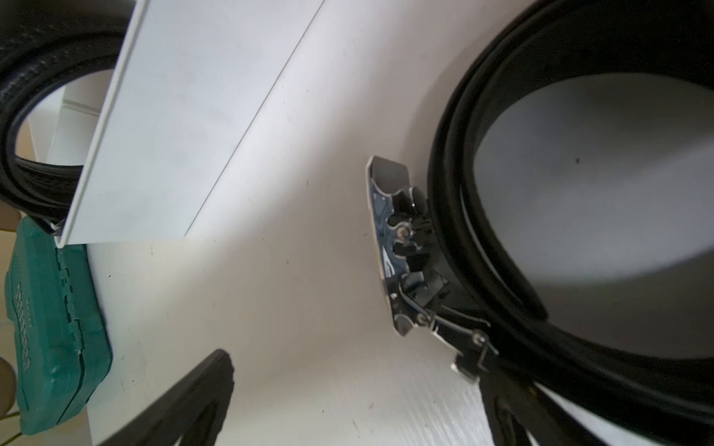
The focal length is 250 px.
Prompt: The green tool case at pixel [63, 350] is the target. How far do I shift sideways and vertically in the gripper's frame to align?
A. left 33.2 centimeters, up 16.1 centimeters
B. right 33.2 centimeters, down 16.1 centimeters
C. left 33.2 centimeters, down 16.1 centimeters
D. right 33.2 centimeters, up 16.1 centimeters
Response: C. left 33.2 centimeters, down 16.1 centimeters

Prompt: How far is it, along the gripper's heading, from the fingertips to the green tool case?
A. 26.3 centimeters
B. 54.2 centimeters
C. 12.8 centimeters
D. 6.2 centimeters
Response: C. 12.8 centimeters

